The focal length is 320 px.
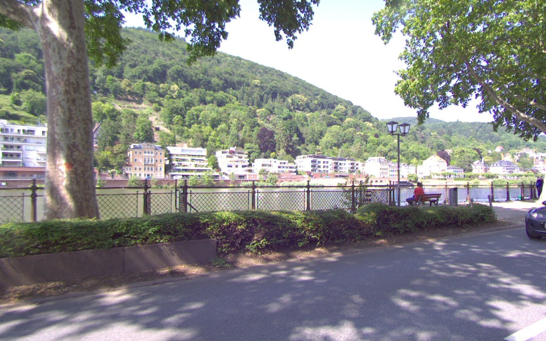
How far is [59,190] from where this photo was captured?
19.5 ft

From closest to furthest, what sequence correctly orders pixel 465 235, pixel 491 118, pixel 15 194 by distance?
pixel 15 194, pixel 465 235, pixel 491 118

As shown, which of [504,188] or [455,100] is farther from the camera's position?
[455,100]

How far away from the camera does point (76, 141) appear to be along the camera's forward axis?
6.04 metres

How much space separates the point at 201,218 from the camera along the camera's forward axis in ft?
18.6

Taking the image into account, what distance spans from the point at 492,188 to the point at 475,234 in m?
16.0

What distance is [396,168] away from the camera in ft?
45.3

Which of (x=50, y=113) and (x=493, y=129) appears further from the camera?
(x=493, y=129)

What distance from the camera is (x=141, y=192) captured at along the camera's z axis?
8.98 m

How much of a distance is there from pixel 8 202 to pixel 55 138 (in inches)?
122

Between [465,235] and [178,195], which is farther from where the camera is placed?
[178,195]

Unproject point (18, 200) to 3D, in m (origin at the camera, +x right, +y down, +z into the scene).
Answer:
(-5.98, 0.67, 7.67)

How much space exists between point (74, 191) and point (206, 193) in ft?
13.8

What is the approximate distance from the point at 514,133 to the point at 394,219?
112 ft

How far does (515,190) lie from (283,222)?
24.9 metres

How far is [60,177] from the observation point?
5.96 metres

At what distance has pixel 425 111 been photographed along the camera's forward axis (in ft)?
78.8

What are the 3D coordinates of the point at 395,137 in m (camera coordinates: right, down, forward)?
(5.33, -1.38, 13.73)

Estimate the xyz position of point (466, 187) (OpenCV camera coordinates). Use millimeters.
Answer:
(12848, 1069, 20919)

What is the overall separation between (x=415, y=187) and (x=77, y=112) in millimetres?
13991

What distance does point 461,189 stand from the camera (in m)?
20.6

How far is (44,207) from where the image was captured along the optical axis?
5911 mm

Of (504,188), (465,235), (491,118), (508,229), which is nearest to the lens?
(465,235)
